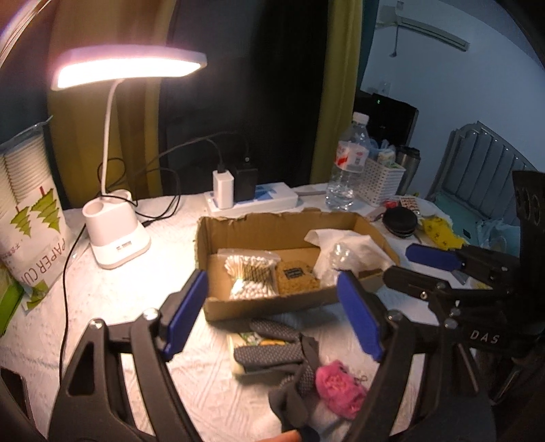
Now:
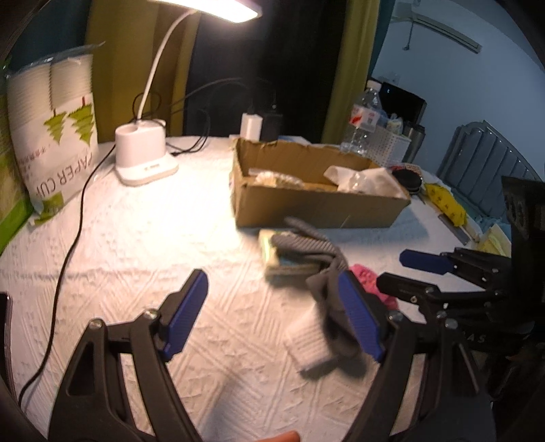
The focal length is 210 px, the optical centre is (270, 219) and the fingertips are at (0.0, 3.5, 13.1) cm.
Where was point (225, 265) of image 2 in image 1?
[197, 365]
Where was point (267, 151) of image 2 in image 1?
[236, 226]
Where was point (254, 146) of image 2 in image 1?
[221, 223]
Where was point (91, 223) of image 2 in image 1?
[76, 313]
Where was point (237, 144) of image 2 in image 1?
[203, 223]
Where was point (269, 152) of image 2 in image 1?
[239, 227]
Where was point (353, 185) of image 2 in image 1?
[333, 262]
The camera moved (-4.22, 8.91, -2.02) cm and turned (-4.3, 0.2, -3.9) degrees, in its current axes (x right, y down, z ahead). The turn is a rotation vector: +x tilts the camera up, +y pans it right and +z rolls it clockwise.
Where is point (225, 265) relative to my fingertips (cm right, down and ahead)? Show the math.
In image 1: (197, 365)
Lens distortion: too large to triangulate
Depth by eye ≈ 20.0 cm
Right of the camera ≈ -4.4 cm
Down from the camera ≈ 4.5 cm
Offset = (right, down, depth) − fingertips = (-4.4, 4.5, 20.0) − (0.0, 3.5, 13.1) = (-4.4, 1.0, 6.9) cm
Would the fingertips close on that exact spot? no
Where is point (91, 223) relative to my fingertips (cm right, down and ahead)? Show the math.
In image 1: (76, 313)
Lens distortion: too large to triangulate
Depth by eye ≈ 18.7 cm
Right of the camera ≈ -21.9 cm
Down from the camera ≈ 0.4 cm
Offset = (right, down, depth) − fingertips = (-21.9, 0.4, 18.7) − (0.0, 3.5, 13.1) = (-21.9, -3.1, 5.6) cm
Would the fingertips close on that exact spot? no
